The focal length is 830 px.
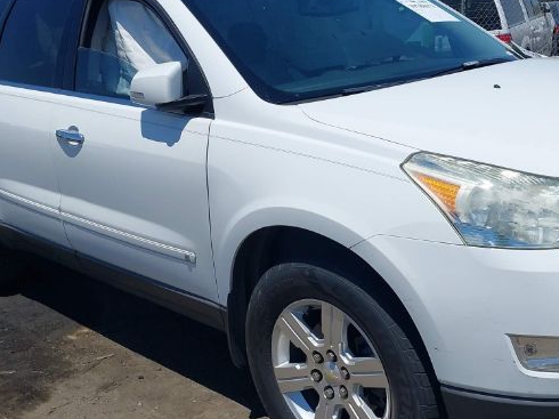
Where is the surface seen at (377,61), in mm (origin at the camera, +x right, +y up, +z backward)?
(418, 636, -3515)

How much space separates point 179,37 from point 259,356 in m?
1.32

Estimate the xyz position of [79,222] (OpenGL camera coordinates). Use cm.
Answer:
(-93, -6, -394)

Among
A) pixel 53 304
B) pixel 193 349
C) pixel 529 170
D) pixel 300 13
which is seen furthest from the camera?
pixel 53 304

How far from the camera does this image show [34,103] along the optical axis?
4.16m

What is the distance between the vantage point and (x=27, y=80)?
171 inches

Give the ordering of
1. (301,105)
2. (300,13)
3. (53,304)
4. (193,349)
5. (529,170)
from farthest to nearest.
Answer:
(53,304)
(193,349)
(300,13)
(301,105)
(529,170)

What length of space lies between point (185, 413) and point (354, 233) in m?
1.51

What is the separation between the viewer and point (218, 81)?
10.4 feet

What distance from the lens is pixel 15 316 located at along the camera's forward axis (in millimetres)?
5003

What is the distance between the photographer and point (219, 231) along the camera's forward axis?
312 centimetres

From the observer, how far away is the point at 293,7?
3.68m

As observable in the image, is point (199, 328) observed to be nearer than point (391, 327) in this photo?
No

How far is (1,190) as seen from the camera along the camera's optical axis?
457 cm

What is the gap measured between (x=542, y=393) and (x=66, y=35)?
284 cm

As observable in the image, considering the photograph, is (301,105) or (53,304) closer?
(301,105)

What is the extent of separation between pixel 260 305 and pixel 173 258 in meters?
0.58

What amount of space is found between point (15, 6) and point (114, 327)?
1.86 m

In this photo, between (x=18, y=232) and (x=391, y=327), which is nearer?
(x=391, y=327)

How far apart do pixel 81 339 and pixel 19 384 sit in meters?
0.52

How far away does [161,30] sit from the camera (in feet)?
11.7

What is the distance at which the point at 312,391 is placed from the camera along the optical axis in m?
3.07

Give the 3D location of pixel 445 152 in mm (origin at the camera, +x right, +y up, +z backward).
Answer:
(511, 175, -2518)
